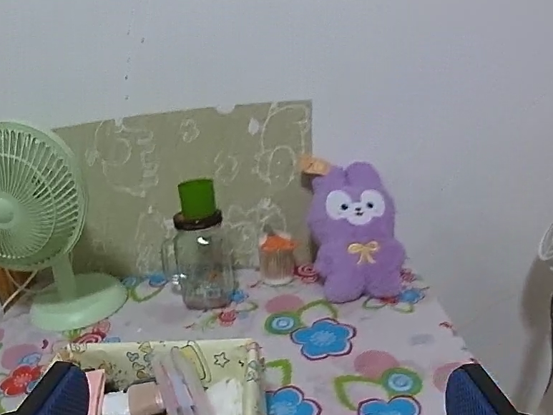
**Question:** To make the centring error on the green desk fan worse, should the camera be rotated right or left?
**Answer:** Right

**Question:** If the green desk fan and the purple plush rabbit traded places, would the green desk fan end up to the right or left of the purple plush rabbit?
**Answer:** Right

